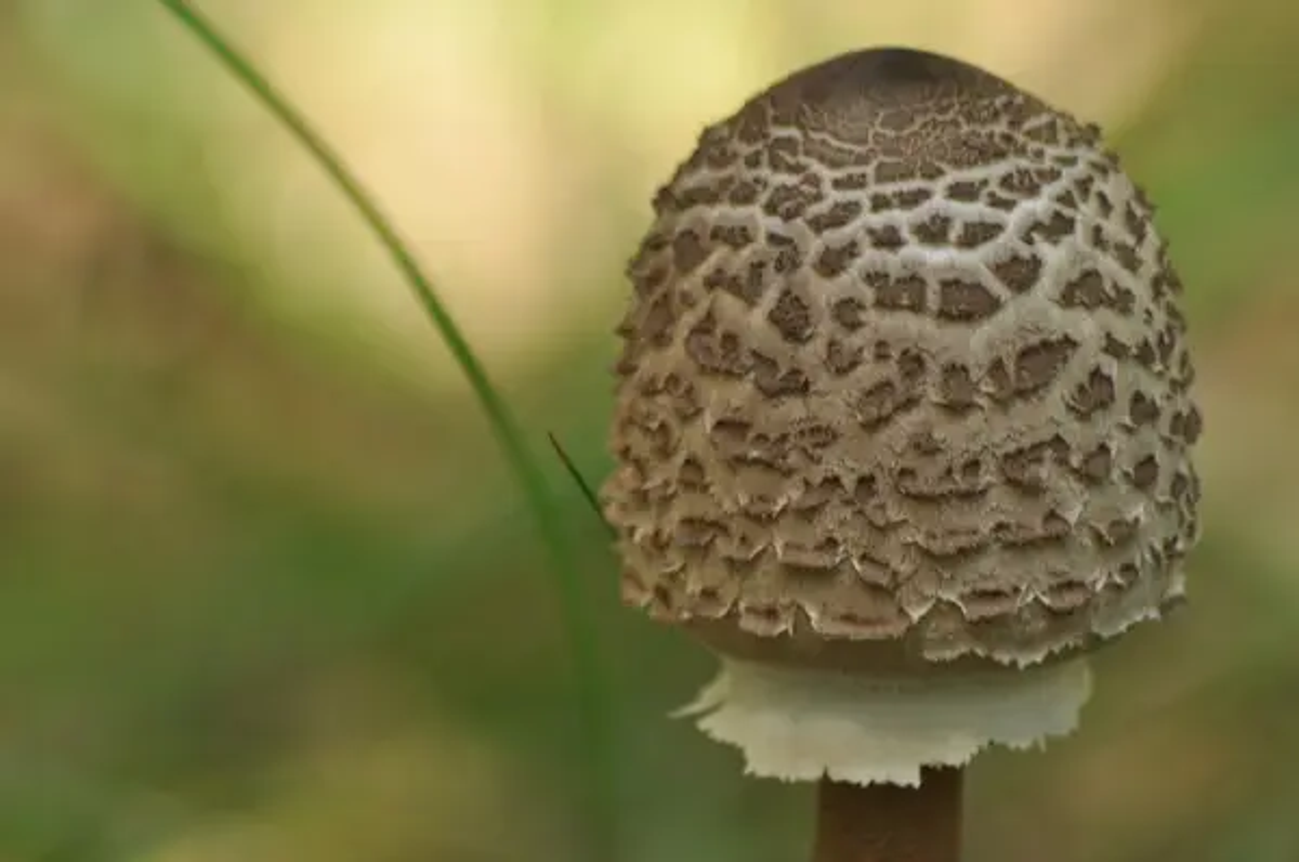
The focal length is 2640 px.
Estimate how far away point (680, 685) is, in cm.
36.7
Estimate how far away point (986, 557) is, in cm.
26.3
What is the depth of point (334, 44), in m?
0.35
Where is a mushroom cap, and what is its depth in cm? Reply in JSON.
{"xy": [901, 382], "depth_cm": 26.0}
